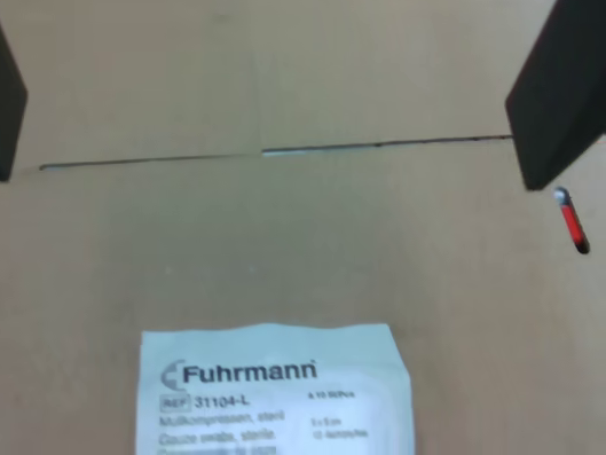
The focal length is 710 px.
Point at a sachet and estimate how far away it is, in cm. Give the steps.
Position in the image: (276, 392)
Edges: (138, 389), (411, 389)
Size in pixels = 411 - 138 = 273 px
Physical size ~ 8.5 cm
Distance = focal length * physical size / size in pixels = 710 * 8.5 / 273 = 22.1 cm
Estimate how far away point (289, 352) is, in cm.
22.6
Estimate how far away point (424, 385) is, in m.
0.224
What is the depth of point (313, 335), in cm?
23.0
